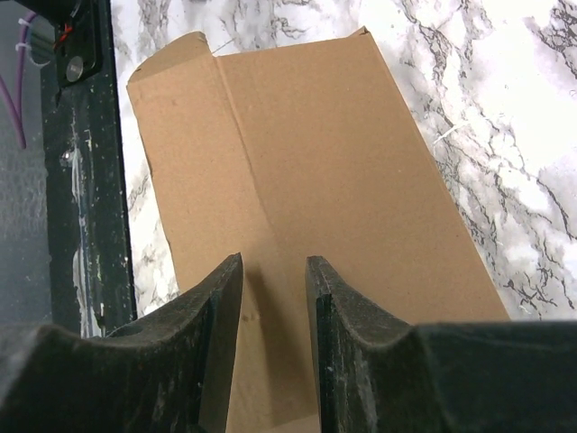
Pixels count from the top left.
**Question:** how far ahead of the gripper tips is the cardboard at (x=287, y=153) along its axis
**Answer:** Something like 5.2 centimeters.

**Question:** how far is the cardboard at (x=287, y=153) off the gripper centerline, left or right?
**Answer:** My estimate is 0.6 centimeters to the right.

